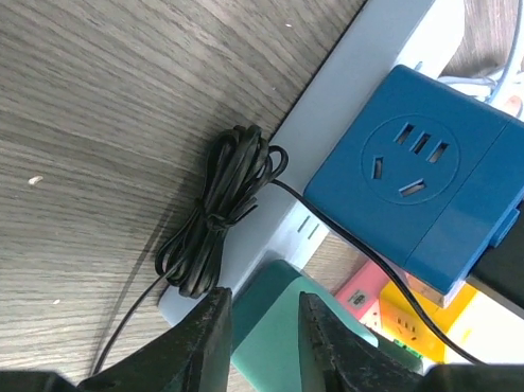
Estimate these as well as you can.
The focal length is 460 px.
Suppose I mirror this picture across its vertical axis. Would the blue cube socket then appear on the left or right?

left

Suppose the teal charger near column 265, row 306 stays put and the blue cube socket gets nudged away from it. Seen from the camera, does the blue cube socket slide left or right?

right

